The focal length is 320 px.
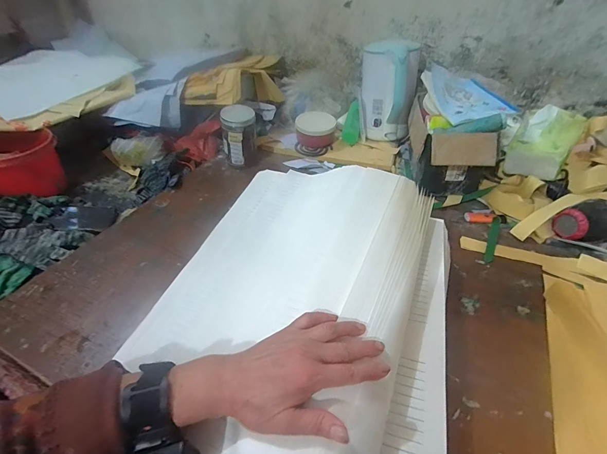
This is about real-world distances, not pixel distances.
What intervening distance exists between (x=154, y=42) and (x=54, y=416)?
5.184ft

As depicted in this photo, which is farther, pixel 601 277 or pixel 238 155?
pixel 238 155

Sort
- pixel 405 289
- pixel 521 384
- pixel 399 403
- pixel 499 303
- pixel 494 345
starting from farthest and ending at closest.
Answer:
pixel 499 303 > pixel 494 345 > pixel 521 384 > pixel 405 289 > pixel 399 403

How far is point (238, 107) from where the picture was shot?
30.10 inches

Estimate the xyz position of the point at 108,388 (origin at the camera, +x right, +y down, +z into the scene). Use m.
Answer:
(-0.162, 0.134, 0.262)

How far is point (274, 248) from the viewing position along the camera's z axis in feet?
1.569

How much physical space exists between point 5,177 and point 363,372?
0.865 metres

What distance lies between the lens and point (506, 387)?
43.3cm

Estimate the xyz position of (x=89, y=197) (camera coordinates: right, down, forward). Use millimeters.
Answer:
(-542, -75, 797)

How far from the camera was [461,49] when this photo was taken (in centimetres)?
85.6

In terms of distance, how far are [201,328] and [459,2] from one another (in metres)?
0.958

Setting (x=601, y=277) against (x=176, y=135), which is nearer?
(x=601, y=277)

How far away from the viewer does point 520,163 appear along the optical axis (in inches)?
28.26

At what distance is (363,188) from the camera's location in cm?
52.3

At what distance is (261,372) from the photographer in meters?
0.283

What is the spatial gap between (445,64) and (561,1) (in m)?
0.262

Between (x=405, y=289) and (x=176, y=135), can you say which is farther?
(x=176, y=135)

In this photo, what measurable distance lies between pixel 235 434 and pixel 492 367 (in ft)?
1.238

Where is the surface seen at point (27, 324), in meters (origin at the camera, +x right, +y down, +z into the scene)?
(-0.419, 0.148, 0.479)

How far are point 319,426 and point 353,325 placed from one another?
0.103 m

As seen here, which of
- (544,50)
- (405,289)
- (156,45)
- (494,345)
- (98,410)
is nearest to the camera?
(98,410)

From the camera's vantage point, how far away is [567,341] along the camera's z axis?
1.586ft

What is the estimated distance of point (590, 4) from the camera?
2.314ft
